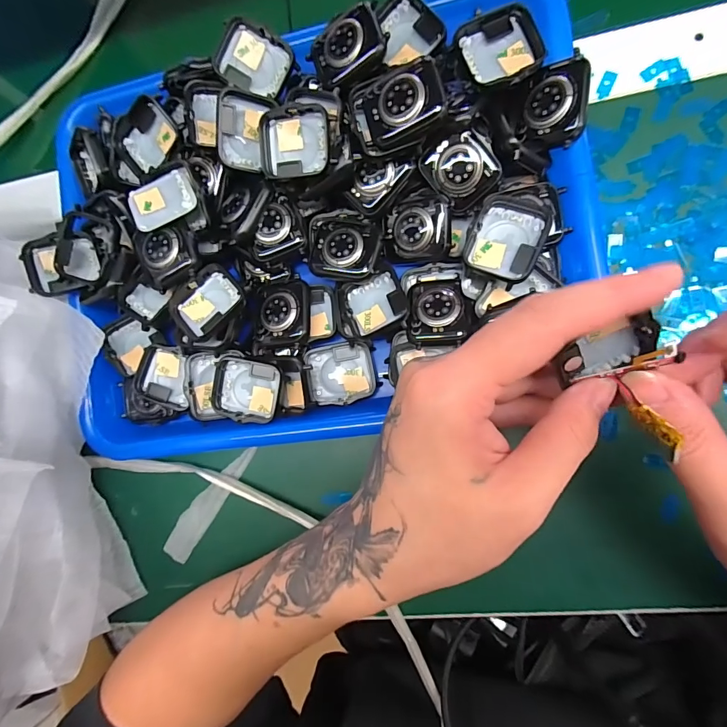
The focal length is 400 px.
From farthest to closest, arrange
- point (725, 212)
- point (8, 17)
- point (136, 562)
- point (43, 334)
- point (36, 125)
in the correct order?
point (8, 17), point (36, 125), point (136, 562), point (43, 334), point (725, 212)

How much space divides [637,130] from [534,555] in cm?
26.7

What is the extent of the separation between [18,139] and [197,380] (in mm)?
265

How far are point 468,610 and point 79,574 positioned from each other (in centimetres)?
24.0

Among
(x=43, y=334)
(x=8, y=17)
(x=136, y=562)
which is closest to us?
(x=43, y=334)

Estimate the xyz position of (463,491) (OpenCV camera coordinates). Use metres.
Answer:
(0.033, 0.043, 0.134)

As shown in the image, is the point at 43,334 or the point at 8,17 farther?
the point at 8,17

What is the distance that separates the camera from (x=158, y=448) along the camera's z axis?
0.890ft

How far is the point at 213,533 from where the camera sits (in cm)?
28.0

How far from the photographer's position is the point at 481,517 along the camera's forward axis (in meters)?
0.135

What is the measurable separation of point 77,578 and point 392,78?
1.108 feet

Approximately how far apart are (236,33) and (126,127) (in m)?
0.089

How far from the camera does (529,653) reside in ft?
0.942

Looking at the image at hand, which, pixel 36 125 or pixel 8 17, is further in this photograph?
pixel 8 17

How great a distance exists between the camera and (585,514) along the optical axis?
0.822 ft

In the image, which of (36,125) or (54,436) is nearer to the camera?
(54,436)

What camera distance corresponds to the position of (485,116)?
22.8 cm

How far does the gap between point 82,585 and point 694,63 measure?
474mm

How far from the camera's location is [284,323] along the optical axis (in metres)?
0.245

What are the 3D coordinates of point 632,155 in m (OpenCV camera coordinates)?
(0.161, -0.124, 0.240)

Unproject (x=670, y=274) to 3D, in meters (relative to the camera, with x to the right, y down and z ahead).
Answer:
(0.096, -0.028, 0.126)

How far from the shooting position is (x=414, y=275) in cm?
25.1

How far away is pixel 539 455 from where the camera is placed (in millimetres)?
141
